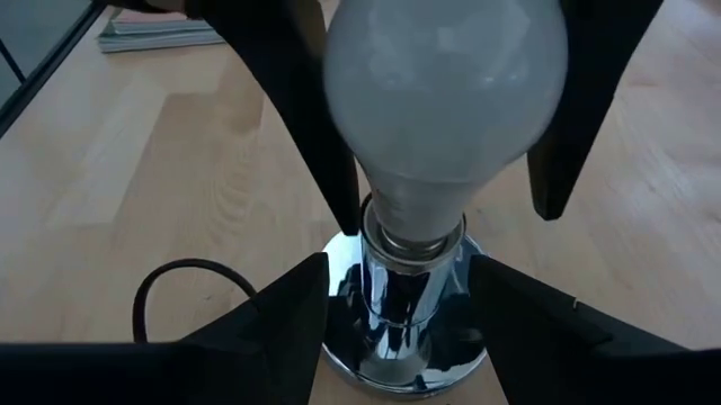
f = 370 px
Rebuilding this photo as paper cutout layers, should the lightbulb at column 445, row 79 be placed behind the chrome socket at column 408, row 295? Answer: No.
Reading the picture downward from its upper edge, which comes last, the chrome socket at column 408, row 295 or the lightbulb at column 445, row 79? Answer: The chrome socket.
